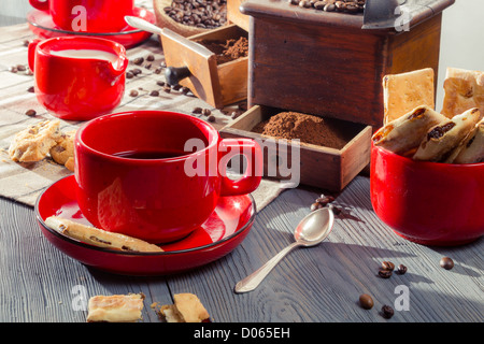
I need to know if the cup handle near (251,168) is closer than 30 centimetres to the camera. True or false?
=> False
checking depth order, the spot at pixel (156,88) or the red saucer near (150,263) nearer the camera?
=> The red saucer near (150,263)
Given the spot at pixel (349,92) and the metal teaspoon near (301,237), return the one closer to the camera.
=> The metal teaspoon near (301,237)
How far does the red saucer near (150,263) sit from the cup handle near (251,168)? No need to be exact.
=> 10 centimetres
